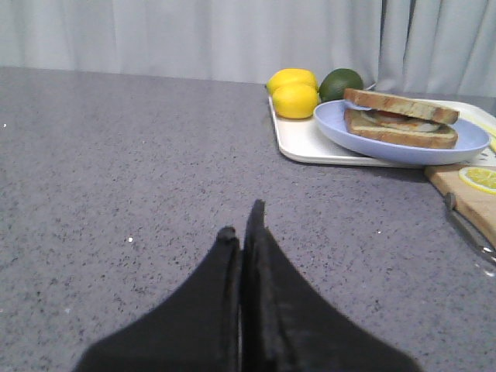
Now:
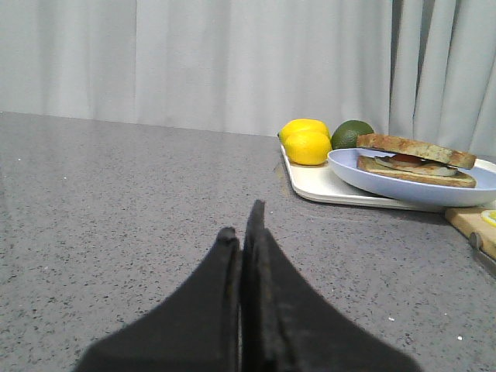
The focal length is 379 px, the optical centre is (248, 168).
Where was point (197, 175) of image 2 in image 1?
[184, 136]
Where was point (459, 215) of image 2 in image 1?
[437, 173]
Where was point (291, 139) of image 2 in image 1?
[278, 94]
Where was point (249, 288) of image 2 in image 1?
on the gripper
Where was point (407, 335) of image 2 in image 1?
[376, 301]
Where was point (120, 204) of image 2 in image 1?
[110, 173]
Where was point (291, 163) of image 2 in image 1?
[278, 119]
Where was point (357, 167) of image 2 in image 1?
[343, 123]
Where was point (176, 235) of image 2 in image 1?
[166, 206]
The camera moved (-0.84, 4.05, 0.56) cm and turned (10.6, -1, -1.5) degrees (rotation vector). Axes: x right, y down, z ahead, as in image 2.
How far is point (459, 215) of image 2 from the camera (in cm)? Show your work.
Same point in image 1: (437, 173)
Lens distortion: small
With the camera's turn undone = (437, 173) rotated by (-10.6, 1, 1.5) degrees = (448, 250)
Parallax in y = 250 - 215 = 35 px
Pixels from centre = 250 - 168 = 82 px
Depth = (focal length · move down - pixels from centre · move ahead) / parallax = (379 · 4.05 - 82 · 0.56) / 35 = (1534.95 - 45.92) / 35 = 1489.03 / 35 = 42.5 cm
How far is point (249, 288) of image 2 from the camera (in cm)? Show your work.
Same point in image 1: it moves with the camera, so can't triangulate
Estimated depth ≈ 9.7 cm
